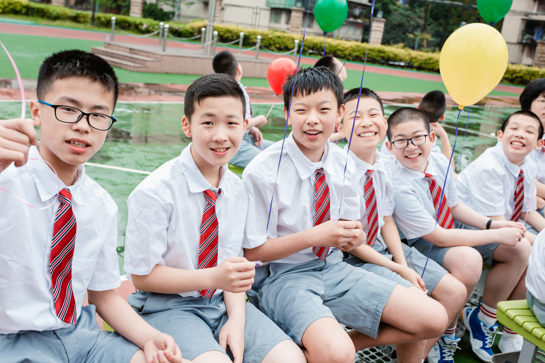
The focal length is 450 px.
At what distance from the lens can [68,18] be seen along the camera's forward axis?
2145 cm

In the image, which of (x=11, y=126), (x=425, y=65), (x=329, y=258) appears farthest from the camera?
(x=425, y=65)

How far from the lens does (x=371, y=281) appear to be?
206 cm

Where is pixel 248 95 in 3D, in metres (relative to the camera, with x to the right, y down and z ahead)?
(-0.55, -1.99, 10.32)

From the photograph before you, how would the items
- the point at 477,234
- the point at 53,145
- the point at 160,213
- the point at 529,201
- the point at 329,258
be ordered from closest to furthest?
the point at 53,145 < the point at 160,213 < the point at 329,258 < the point at 477,234 < the point at 529,201

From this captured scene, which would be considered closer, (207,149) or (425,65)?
(207,149)

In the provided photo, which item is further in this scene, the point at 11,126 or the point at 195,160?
the point at 195,160

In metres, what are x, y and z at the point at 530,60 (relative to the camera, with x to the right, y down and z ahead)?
(17.63, -8.28, 30.62)

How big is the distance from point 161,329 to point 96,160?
11.7 ft

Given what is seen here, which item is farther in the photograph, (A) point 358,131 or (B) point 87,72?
(A) point 358,131

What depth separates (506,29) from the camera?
31328mm

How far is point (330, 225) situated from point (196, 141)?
67 cm

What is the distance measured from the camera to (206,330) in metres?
1.68

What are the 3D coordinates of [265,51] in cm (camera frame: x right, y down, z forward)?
(-31, -608, 2098)

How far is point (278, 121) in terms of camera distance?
8.40 metres

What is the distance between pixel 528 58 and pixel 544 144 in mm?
32331

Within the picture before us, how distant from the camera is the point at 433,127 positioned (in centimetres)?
392

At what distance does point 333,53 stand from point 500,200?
20793 mm

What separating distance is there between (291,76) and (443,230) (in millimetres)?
1226

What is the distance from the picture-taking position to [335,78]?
89.1 inches

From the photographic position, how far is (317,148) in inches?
87.9

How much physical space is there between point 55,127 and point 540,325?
7.21ft

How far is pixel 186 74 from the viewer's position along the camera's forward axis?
12375mm
